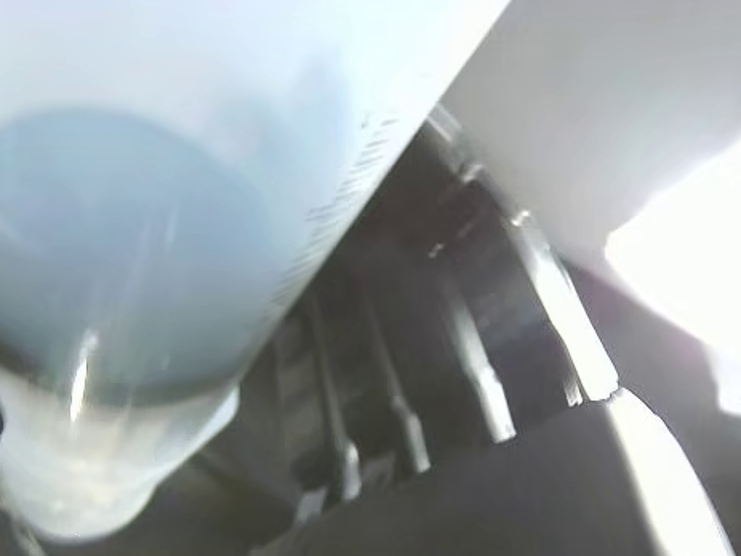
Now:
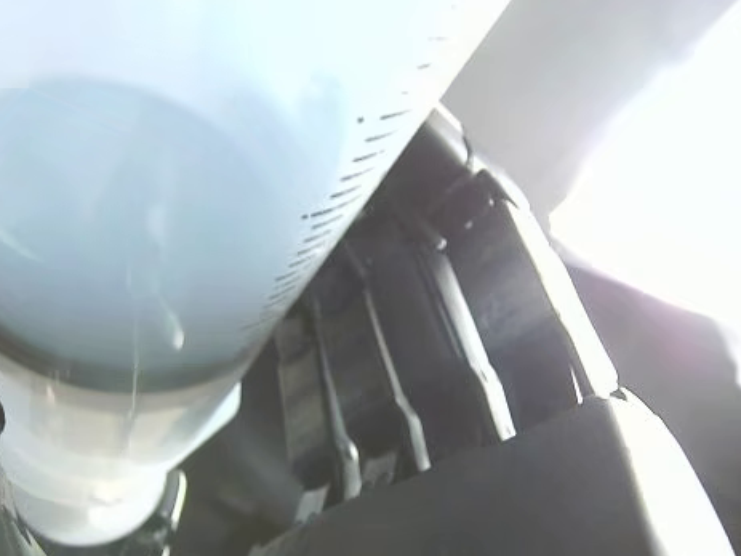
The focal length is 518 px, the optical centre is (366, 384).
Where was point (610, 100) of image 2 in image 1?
[682, 153]
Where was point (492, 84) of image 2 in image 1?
[581, 122]
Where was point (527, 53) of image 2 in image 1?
[621, 102]
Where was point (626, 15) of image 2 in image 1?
[716, 85]
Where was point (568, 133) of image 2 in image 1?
[638, 176]
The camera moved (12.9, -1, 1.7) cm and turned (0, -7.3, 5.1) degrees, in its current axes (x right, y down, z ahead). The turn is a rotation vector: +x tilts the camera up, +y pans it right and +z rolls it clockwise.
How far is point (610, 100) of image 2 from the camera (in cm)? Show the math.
Match in image 1: (682, 153)
Lens distortion: small
Without the rotation = (682, 153) rotated by (0, 7.3, -5.1) degrees = (756, 99)
Shift in x = 756 - 610 = 146 px
Pixels from centre = 756 - 366 = 390 px
Depth = (focal length * move right - pixels from centre * move ahead) / shift = (518 * 12.9 - 390 * 1.7) / 146 = (6682.2 - 663) / 146 = 6019.2 / 146 = 41.2 cm
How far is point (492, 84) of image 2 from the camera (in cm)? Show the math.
Match in image 1: (581, 122)
Lens distortion: small
Without the rotation = (581, 122) rotated by (0, 7.3, -5.1) degrees = (637, 84)
Shift in x = 637 - 492 = 145 px
Pixels from centre = 637 - 366 = 271 px
Depth = (focal length * move right - pixels from centre * move ahead) / shift = (518 * 12.9 - 271 * 1.7) / 145 = (6682.2 - 460.7) / 145 = 6221.5 / 145 = 42.9 cm
